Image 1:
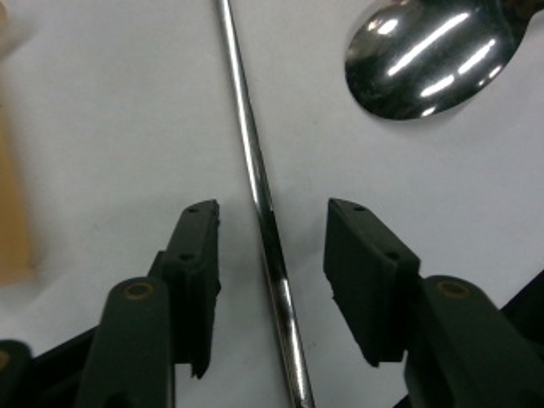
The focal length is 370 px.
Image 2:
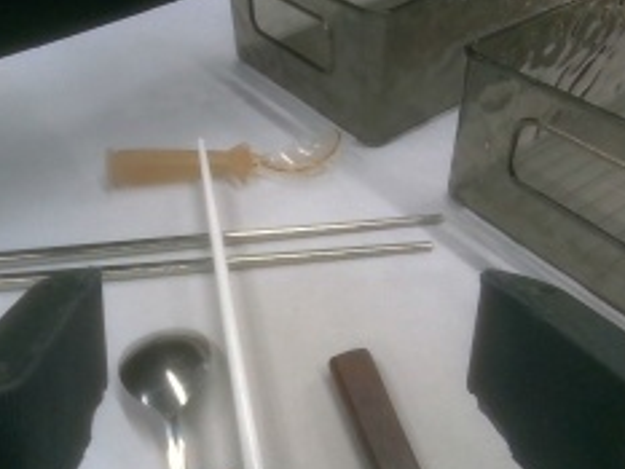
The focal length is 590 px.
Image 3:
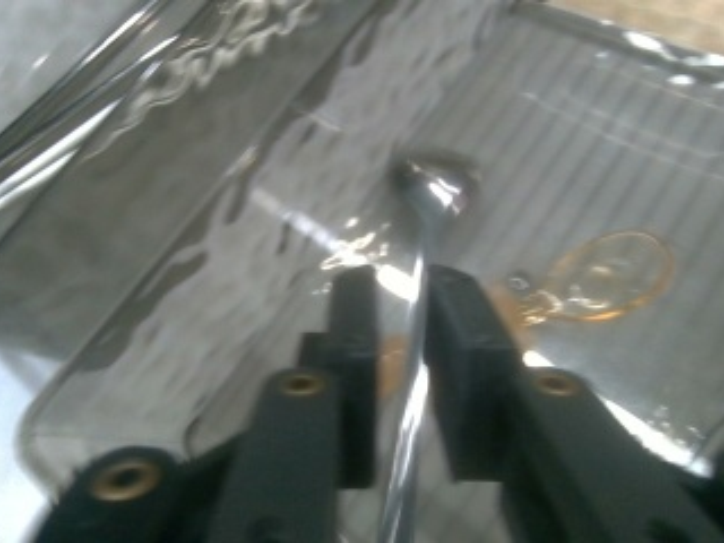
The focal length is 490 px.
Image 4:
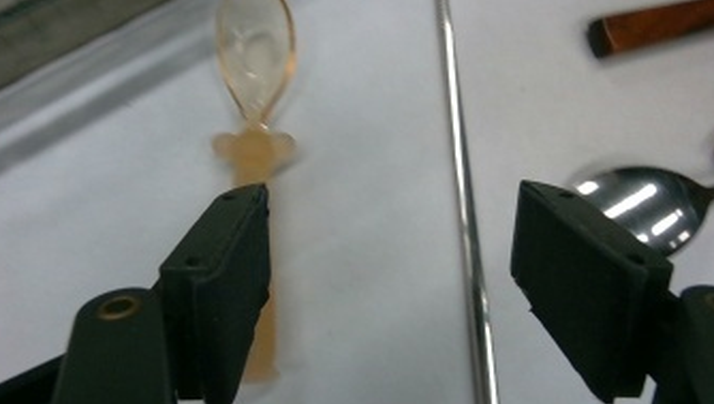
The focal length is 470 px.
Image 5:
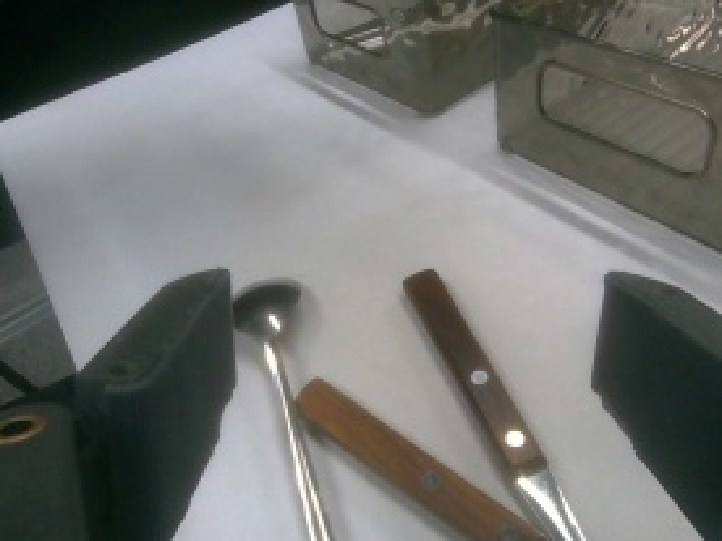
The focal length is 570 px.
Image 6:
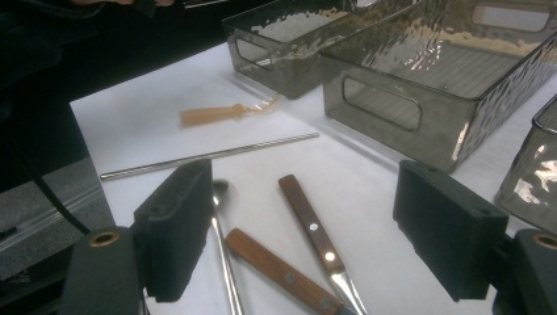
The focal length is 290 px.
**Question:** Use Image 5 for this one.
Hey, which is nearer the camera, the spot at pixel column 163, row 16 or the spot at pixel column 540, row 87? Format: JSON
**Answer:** {"value": "spot at pixel column 540, row 87"}

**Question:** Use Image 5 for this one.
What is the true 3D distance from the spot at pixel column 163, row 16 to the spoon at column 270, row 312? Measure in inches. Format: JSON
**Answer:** {"value_in": 44.7}

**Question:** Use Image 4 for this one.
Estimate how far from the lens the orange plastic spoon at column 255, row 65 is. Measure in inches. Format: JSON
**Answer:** {"value_in": 6.6}

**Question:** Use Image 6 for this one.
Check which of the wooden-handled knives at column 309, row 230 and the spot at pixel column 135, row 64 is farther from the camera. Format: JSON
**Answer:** {"value": "spot at pixel column 135, row 64"}

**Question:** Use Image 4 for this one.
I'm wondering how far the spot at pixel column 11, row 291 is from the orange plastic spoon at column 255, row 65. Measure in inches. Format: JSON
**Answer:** {"value_in": 4.3}

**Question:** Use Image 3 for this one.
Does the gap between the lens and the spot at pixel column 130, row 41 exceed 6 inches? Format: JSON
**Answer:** {"value": true}

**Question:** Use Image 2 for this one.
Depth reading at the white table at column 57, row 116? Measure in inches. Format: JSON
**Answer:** {"value_in": 14.8}

